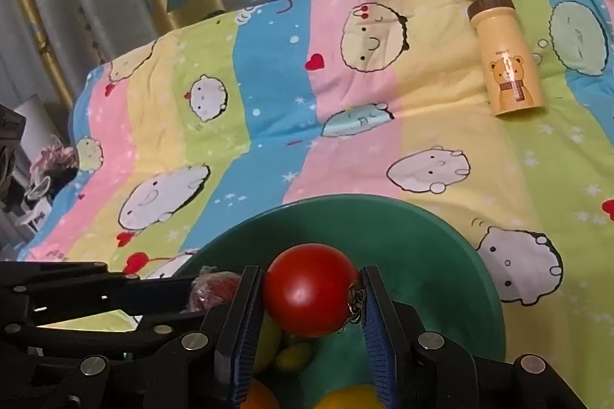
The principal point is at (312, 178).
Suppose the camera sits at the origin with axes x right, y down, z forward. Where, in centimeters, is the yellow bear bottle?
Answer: 22.0, -13.3, 32.3
